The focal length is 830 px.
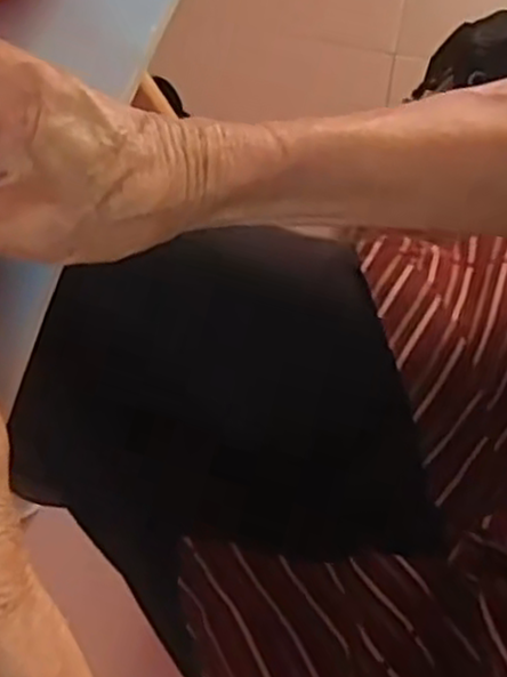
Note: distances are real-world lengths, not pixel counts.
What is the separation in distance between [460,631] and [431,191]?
197 mm

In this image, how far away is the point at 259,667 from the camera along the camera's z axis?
0.394 meters

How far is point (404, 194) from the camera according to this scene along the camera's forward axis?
30.2 centimetres

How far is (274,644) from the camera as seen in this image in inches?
15.63

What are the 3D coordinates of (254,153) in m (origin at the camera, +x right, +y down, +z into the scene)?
(-0.001, -0.062, 0.274)

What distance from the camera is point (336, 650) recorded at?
0.395 m

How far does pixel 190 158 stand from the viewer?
0.265 metres

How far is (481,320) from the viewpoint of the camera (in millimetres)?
391

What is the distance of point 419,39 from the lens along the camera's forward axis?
82.70 inches

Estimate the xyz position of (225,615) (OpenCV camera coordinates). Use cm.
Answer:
(-1.5, 13.1, 40.5)

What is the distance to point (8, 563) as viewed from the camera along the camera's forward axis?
227 millimetres

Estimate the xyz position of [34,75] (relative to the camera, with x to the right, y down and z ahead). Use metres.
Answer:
(-0.065, -0.078, 0.235)

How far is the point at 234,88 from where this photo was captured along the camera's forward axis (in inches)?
50.05
